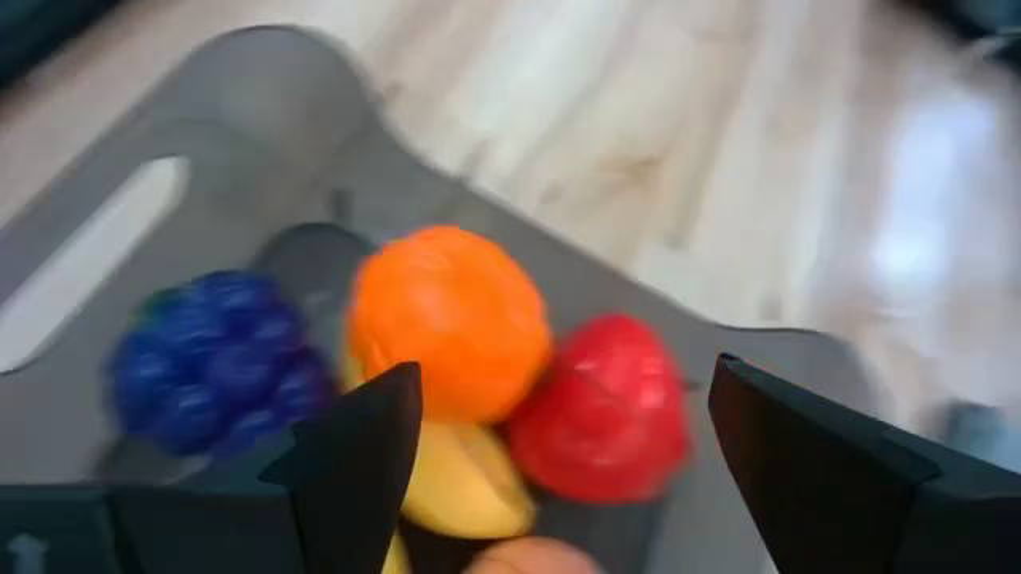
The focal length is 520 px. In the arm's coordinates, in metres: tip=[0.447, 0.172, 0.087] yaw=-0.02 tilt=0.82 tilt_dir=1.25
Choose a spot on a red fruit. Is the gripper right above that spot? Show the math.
Red fruit: pixel (597, 429)
Spot straight below the gripper: (502, 421)
Offset right in the image ≈ 0.022 m
Offset up in the image ≈ -0.004 m
Image right, in the arm's axes = (cos(yaw), sin(yaw)) = (cos(-0.02), sin(-0.02)) = (1.000, -0.020)
Image up, in the arm's axes = (-sin(yaw), cos(yaw)) = (0.020, 1.000)
Move = offset right × image right + offset up × image up = 0.022 × (1.000, -0.020) + (-0.004) × (0.020, 1.000) = (0.022, -0.004) m
Target = tip + move = (0.447, 0.172) + (0.022, -0.004) = (0.469, 0.168) m
Length of the move = √(0.022² + (-0.004)²) = 0.022 m
Lined up (within 0.02 m)? 0.022 ≥ 0.02, so no
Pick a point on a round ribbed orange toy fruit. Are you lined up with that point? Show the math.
Round ribbed orange toy fruit: pixel (449, 308)
Spot straight below the gripper: (502, 421)
Offset right in the image ≈ -0.022 m
Offset up in the image ≈ 0.022 m
Image right, in the arm's axes = (cos(yaw), sin(yaw)) = (cos(-0.02), sin(-0.02)) = (1.000, -0.020)
Image up, in the arm's axes = (-sin(yaw), cos(yaw)) = (0.020, 1.000)
Move = offset right × image right + offset up × image up = -0.022 × (1.000, -0.020) + 0.022 × (0.020, 1.000) = (-0.022, 0.022) m
Target = tip + move = (0.447, 0.172) + (-0.022, 0.022) = (0.425, 0.194) m
Length of the move = √((-0.022)² + 0.022²) = 0.031 m
Lined up (within 0.02 m)? 0.031 ≥ 0.02, so no
